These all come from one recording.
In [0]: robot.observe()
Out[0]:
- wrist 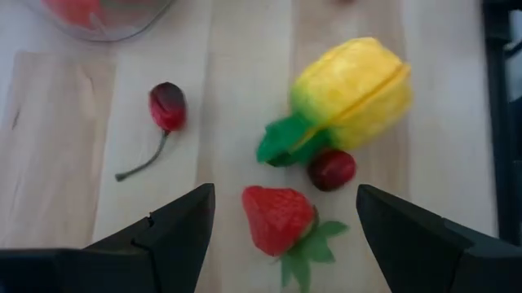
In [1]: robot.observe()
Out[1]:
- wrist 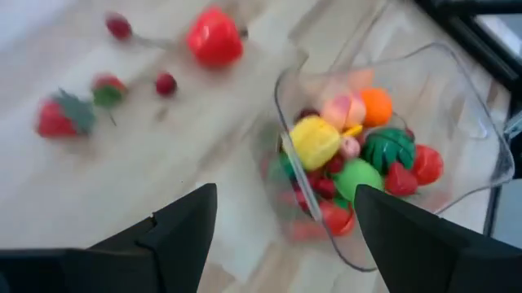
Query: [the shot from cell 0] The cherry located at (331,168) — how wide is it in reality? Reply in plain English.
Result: The cherry located at (331,168) measures 24 mm across.
